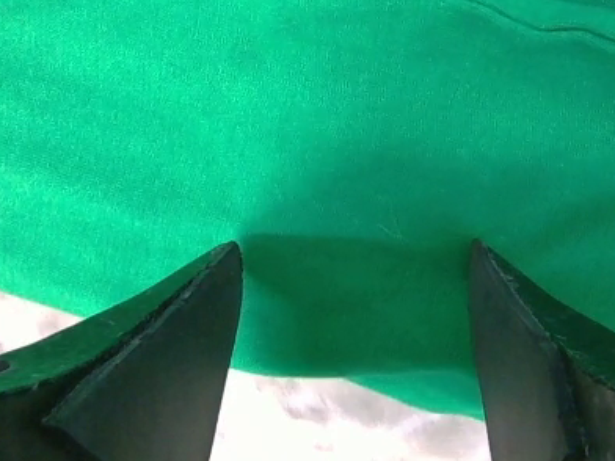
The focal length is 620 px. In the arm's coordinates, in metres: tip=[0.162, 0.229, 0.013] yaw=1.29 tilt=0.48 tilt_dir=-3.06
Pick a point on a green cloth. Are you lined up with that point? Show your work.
Green cloth: pixel (350, 43)
Spot straight below the gripper: (355, 256)
Error right in the picture ≈ 0.000 m
Error up in the picture ≈ 0.052 m
Picture right, in the arm's axes = (cos(yaw), sin(yaw)) = (cos(1.29), sin(1.29)) = (0.277, 0.961)
Picture up, in the arm's axes = (-sin(yaw), cos(yaw)) = (-0.961, 0.277)
Move = error right × picture right + error up × picture up = 0.000 × (0.277, 0.961) + 0.052 × (-0.961, 0.277) = (-0.050, 0.014) m
New position = tip + move = (0.162, 0.229) + (-0.050, 0.014) = (0.112, 0.243) m
Distance to move = √((-0.050)² + 0.014²) = 0.052 m
Lined up (within 0.02 m)? 0.052 ≥ 0.02, so no
